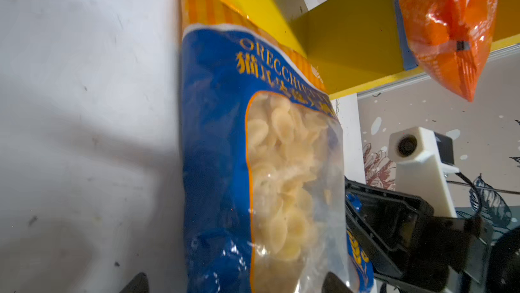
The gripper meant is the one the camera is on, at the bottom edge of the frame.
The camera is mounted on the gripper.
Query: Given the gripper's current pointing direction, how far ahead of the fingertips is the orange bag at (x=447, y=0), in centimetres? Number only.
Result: 11.3
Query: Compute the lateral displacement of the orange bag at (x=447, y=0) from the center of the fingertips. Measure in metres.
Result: right 0.148
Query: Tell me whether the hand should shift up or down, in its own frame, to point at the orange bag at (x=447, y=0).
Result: up
